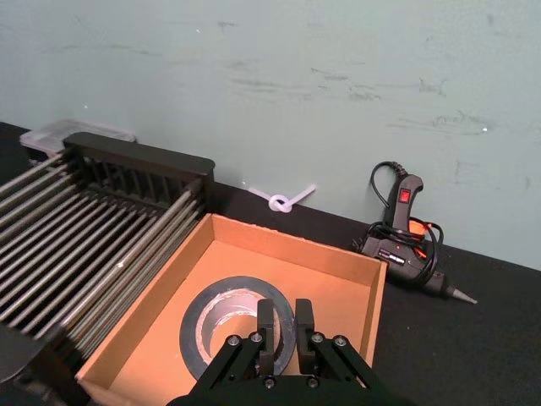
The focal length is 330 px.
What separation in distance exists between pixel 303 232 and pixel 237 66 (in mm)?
212

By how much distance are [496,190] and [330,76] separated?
0.21 meters

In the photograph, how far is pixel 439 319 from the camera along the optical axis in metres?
0.32

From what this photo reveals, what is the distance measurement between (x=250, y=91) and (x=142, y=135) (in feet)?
0.72

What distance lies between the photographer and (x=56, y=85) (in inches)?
21.04

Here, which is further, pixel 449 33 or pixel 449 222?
pixel 449 222

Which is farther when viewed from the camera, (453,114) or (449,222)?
(449,222)

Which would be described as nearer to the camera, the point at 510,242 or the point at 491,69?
the point at 491,69

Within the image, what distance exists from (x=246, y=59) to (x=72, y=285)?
0.992ft

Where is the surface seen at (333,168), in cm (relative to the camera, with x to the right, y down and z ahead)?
(7.4, -4.8, 40.7)

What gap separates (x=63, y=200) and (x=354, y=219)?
38.5 cm

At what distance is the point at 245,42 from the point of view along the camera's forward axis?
35.9 cm

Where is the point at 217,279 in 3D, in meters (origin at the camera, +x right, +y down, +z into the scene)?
(-0.059, 0.077, 0.359)

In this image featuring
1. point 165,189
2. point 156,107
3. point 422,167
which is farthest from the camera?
point 156,107

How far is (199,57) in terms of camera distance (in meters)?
0.39

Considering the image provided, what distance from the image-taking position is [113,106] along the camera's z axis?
507 mm

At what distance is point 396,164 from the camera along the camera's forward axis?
0.37 metres

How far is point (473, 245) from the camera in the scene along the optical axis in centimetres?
38.7

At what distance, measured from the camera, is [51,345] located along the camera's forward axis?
0.22m

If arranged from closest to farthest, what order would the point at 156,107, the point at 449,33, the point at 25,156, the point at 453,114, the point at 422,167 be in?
the point at 449,33
the point at 453,114
the point at 422,167
the point at 156,107
the point at 25,156

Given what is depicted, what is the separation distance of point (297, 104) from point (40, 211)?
1.106 feet

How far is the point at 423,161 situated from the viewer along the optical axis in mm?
354

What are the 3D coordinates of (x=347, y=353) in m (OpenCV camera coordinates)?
(0.034, 0.065, 0.149)
